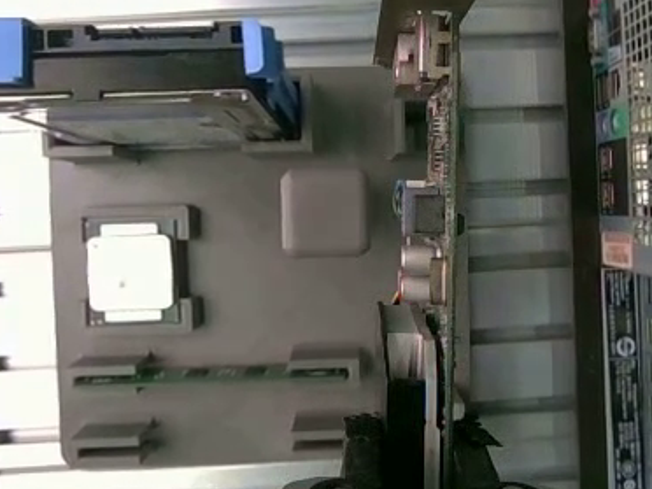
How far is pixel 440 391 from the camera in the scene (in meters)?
0.14

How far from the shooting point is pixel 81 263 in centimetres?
36.9

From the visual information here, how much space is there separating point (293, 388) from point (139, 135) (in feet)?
0.50

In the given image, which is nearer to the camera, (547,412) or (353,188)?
(353,188)

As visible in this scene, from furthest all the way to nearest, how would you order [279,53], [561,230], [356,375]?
[561,230], [356,375], [279,53]

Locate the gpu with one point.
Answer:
[440,205]

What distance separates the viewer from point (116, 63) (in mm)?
216

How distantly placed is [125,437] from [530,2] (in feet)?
1.01

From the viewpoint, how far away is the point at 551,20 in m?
0.36

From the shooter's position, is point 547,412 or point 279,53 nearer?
point 279,53

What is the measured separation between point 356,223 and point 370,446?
105mm

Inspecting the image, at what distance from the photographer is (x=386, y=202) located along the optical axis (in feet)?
1.20

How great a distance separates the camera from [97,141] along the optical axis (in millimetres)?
322

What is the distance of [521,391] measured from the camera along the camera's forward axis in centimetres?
37.3

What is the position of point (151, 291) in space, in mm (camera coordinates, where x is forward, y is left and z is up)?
(355, 87, -24)

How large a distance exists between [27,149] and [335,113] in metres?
0.17

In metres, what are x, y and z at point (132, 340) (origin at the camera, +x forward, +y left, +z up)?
(0.369, 0.100, -0.050)

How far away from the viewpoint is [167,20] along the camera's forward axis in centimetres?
37.4
